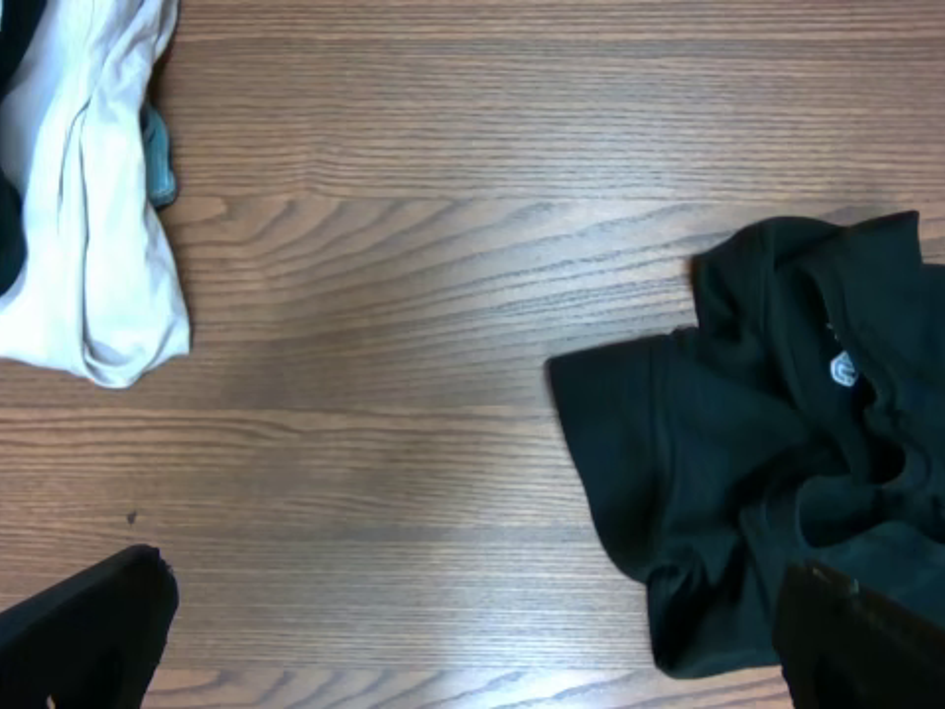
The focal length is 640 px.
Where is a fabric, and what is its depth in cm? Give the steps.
Location: (160, 176)
Endpoints: (156, 110), (162, 204)
Size in pixels = √((162 − 156)² + (204 − 110)²) = 94 px
Real size ≈ 5.4 cm
Distance = focal length × real size ÷ size in pixels = 640 × 5.4 ÷ 94 = 36.8 cm
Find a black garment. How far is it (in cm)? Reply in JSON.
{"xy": [855, 426], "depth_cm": 35.8}
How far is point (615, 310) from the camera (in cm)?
37.6
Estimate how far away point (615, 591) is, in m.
0.390
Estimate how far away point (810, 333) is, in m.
0.358
